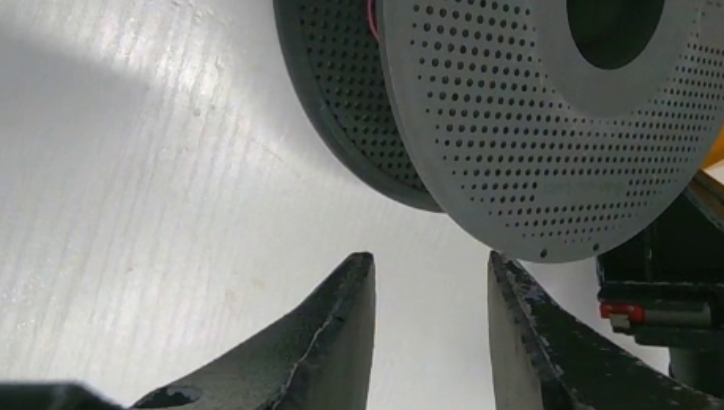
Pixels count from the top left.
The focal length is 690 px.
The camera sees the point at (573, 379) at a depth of 3.1 inches.
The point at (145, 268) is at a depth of 9.4 inches.
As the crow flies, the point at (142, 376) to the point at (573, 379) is 7.9 inches.
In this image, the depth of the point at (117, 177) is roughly 8.8 inches.
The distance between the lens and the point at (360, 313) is 4.5 inches.
